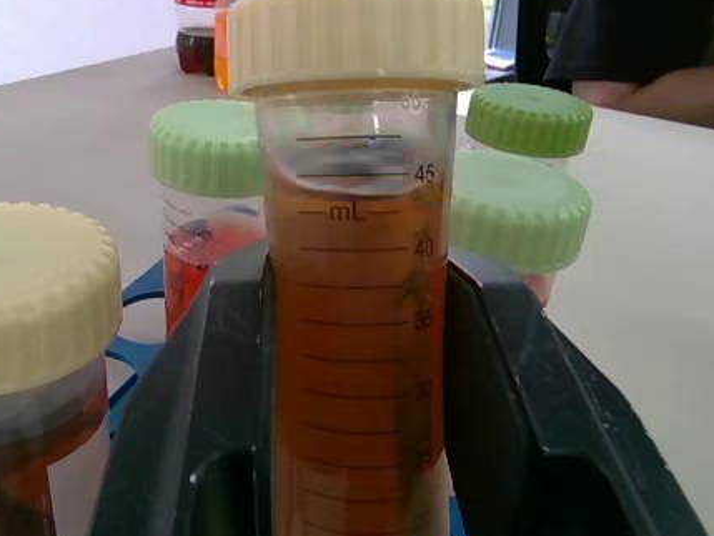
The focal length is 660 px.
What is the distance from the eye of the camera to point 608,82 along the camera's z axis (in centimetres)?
86.3

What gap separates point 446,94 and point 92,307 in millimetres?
60

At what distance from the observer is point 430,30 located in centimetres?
7.6

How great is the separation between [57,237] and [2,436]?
3.3 cm

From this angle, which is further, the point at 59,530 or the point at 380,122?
the point at 59,530

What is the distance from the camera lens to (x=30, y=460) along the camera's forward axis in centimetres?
10.4

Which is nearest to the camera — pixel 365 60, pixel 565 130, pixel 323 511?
pixel 365 60

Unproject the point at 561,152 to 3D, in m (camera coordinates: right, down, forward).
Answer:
(0.058, -0.033, 0.191)

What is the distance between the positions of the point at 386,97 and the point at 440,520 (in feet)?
0.204

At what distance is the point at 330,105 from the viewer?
0.260ft

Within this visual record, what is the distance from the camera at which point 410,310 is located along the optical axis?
8.7 cm

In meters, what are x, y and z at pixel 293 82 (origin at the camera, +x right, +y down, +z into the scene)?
(-0.008, -0.022, 0.077)

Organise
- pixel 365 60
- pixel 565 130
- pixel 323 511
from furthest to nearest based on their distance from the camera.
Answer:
pixel 565 130 → pixel 323 511 → pixel 365 60

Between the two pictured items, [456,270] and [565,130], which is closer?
[456,270]

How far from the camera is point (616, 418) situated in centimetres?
7.0

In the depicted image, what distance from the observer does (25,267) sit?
99 millimetres

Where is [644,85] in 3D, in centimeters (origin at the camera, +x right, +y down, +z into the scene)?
(36.7, -23.4, 86.1)

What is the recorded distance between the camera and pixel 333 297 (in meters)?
0.085

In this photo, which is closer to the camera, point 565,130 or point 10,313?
point 10,313

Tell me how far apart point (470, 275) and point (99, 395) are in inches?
2.56

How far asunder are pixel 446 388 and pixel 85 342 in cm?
5.4

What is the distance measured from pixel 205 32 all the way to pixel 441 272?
2.039 ft

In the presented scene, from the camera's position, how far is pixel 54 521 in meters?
0.111
